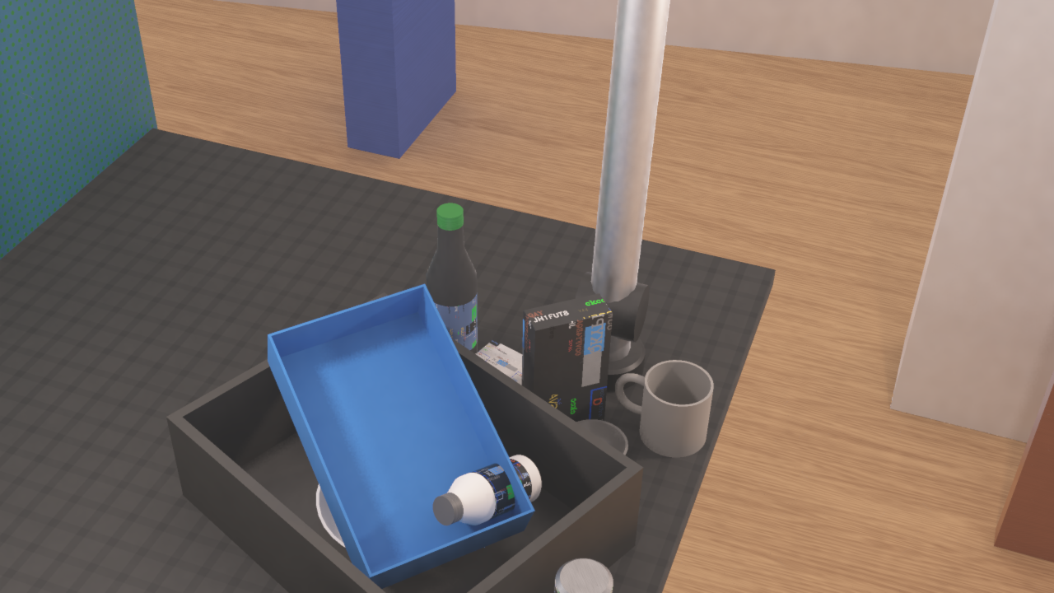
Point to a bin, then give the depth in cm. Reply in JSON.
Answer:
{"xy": [391, 431], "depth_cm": 134.9}

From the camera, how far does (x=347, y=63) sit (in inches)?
139.62

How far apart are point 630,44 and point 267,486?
0.624 m

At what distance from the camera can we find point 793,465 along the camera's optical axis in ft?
9.077

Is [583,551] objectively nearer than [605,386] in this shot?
Yes

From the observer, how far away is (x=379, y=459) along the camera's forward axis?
1.332 metres

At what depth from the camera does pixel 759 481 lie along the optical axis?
272.9cm

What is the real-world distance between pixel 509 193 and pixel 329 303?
1.893 m

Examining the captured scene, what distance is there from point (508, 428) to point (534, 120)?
2.516 m

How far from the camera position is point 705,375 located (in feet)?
4.871

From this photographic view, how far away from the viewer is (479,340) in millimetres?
1644

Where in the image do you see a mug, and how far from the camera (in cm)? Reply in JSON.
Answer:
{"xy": [669, 419], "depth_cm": 145.4}

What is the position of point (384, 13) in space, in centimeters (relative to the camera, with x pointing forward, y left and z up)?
(340.7, 37.6, 74.5)

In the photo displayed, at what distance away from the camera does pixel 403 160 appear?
3680mm

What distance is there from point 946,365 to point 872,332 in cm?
35.0

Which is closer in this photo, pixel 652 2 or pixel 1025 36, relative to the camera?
pixel 652 2

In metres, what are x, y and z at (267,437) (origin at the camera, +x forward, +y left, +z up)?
(1.471, 0.296, -0.161)

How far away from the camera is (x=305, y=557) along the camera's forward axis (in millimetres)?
1252

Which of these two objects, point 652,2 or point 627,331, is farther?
point 627,331
